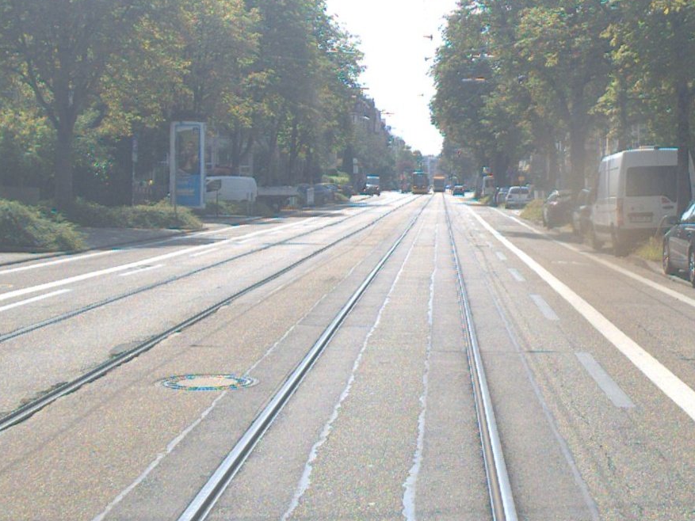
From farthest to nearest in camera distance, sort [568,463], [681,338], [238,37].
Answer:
[238,37], [681,338], [568,463]

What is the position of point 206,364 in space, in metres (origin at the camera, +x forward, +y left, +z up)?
(10.90, 1.17, -0.82)

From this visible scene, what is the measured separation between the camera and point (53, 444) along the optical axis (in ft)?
25.2

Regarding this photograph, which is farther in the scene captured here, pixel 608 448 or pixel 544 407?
pixel 544 407

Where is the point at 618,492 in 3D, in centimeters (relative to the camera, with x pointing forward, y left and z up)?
(640, -136, -111)

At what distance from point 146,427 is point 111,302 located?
9004 mm

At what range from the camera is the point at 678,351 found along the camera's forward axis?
11942mm

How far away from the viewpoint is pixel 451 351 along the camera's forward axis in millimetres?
11663

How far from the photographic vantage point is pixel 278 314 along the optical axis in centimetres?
1487

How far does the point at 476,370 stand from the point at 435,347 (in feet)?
4.36

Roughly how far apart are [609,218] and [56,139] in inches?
1024

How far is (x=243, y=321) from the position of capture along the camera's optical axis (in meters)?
14.2

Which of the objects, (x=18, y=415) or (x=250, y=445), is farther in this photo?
(x=18, y=415)

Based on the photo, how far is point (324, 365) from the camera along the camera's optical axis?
35.8 feet

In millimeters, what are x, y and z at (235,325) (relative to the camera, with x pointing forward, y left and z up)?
(13826, 1175, -658)

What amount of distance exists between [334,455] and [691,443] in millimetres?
2151

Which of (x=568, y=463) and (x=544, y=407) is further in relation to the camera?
(x=544, y=407)

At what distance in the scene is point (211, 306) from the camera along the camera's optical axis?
16.0 meters

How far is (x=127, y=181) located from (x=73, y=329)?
51.7 m

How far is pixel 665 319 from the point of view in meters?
14.9

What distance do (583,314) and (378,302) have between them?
110 inches

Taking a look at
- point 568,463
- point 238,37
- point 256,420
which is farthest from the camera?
point 238,37

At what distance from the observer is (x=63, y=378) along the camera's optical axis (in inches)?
404
